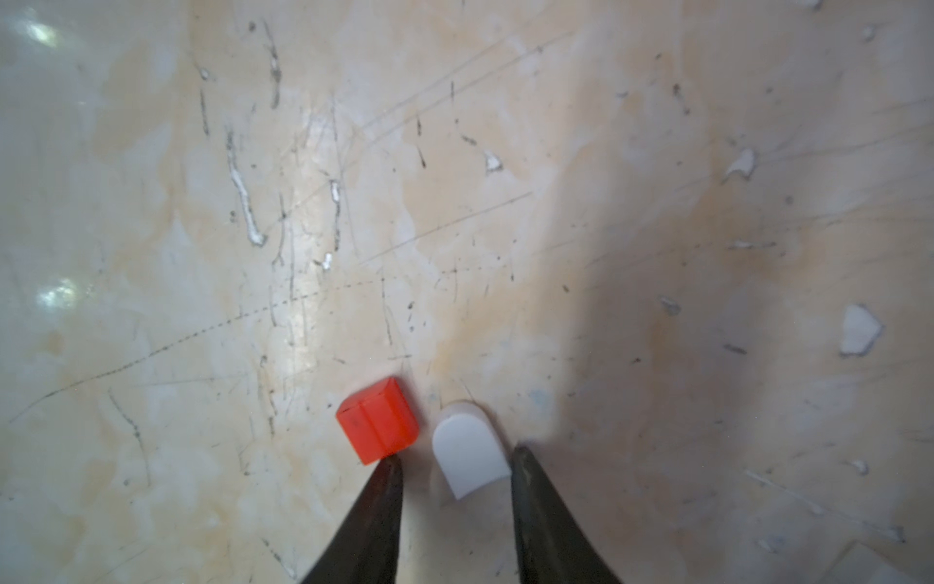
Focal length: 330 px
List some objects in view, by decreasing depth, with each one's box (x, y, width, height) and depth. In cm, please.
- white plastic piece: [432, 402, 79, 98], 9.2 cm
- red plastic block: [336, 377, 83, 88], 8.7 cm

